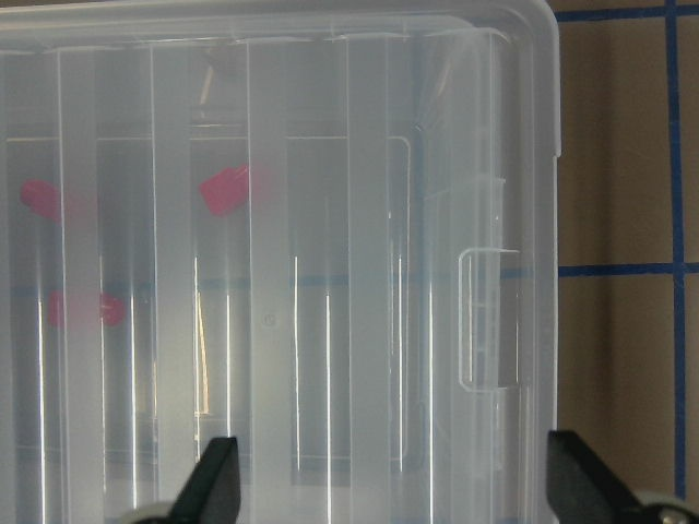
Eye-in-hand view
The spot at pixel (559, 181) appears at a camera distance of 18.7 inches.
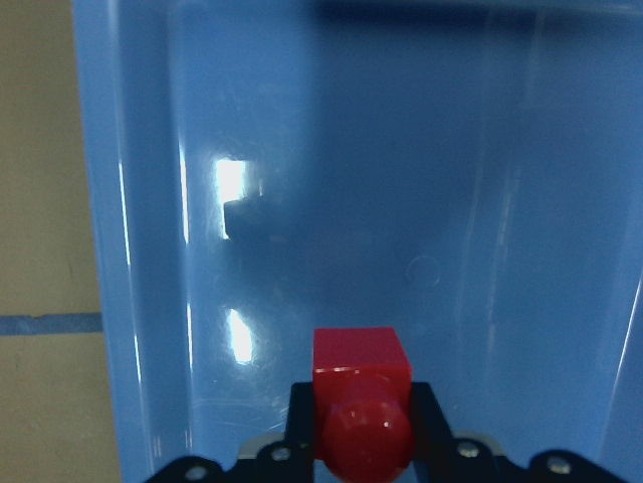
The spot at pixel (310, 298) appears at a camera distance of 8.4 inches.
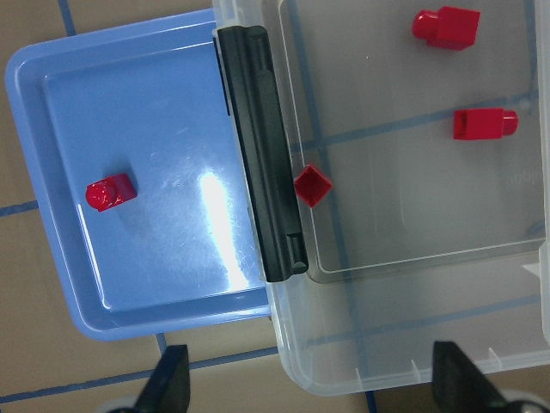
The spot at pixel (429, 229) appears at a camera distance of 17.9 inches.
